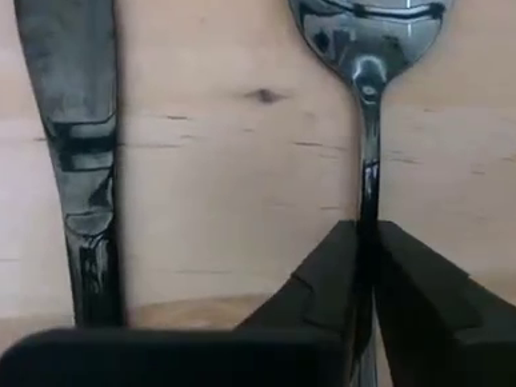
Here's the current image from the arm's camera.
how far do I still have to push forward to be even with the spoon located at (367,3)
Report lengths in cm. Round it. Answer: 1
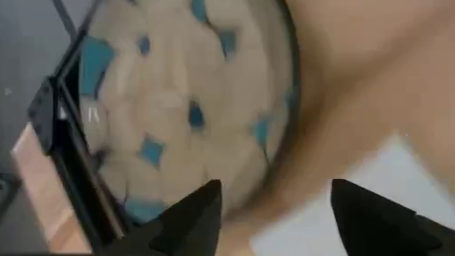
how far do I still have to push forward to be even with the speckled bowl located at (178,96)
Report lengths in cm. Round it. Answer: 14
